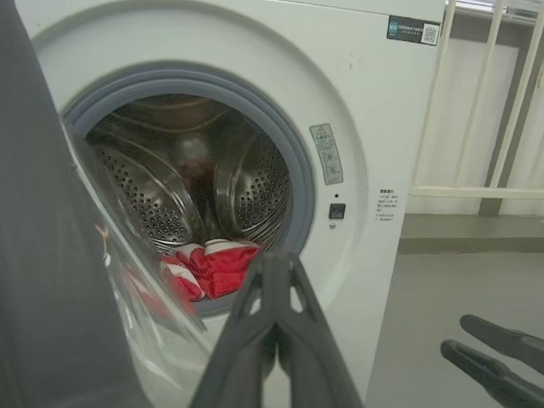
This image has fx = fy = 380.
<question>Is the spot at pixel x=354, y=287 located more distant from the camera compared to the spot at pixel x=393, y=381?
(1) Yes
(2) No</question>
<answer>2</answer>
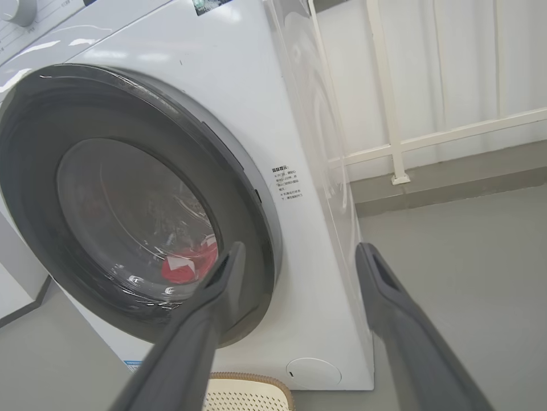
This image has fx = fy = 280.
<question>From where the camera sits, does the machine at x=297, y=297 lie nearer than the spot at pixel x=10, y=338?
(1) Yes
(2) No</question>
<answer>1</answer>
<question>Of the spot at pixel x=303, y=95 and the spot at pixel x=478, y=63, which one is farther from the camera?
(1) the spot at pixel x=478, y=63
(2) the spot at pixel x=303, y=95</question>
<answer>1</answer>
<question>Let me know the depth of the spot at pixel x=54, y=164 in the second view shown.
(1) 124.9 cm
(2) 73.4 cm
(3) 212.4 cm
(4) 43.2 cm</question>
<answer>4</answer>
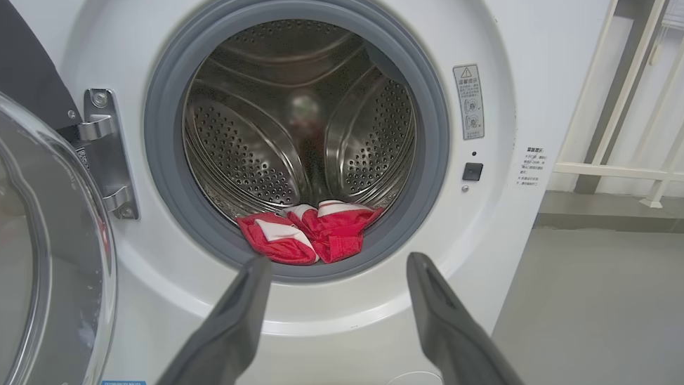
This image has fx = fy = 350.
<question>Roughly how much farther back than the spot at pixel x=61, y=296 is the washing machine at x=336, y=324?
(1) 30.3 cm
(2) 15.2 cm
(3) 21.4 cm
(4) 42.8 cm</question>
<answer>3</answer>
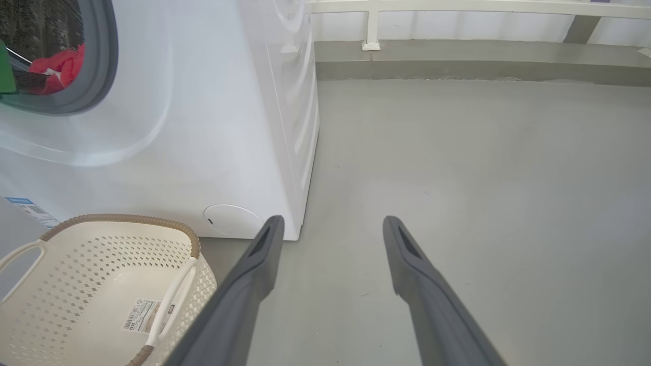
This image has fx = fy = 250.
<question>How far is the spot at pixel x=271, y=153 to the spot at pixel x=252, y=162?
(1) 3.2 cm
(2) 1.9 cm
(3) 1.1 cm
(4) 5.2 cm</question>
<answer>1</answer>
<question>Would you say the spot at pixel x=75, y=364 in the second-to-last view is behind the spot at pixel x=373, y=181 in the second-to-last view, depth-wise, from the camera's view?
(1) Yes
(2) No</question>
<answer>2</answer>
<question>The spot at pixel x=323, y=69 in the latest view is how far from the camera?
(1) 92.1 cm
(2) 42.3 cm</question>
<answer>1</answer>
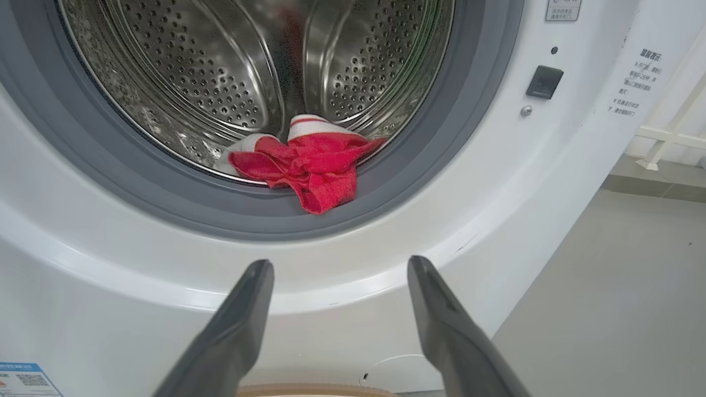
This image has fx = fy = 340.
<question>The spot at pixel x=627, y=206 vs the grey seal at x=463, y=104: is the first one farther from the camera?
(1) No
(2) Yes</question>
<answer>2</answer>
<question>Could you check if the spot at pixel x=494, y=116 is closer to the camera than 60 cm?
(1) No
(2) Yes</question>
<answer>2</answer>
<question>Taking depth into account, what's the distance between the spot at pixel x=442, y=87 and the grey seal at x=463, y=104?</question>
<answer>2.4 cm</answer>
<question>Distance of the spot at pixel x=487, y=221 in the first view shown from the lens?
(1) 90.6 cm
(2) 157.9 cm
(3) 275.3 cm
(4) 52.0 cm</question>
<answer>2</answer>
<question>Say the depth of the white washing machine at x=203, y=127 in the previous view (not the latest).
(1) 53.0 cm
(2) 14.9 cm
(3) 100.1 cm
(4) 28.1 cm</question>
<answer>4</answer>
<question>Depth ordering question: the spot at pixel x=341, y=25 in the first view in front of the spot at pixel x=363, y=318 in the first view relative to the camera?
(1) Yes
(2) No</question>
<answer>1</answer>
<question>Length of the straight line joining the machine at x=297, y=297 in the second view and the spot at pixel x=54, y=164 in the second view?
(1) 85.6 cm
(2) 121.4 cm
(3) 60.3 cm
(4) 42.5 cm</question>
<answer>4</answer>
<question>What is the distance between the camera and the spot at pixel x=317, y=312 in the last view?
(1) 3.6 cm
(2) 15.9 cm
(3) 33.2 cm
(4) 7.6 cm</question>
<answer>3</answer>
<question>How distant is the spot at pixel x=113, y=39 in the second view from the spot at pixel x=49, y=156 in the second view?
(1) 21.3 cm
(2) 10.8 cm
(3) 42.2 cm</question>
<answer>1</answer>
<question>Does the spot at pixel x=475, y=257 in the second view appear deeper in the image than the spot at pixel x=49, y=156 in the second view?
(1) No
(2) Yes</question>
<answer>2</answer>
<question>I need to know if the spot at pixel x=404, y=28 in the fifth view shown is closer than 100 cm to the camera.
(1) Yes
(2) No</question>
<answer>1</answer>
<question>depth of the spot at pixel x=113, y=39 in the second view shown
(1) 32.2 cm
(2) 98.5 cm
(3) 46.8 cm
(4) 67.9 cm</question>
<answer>1</answer>
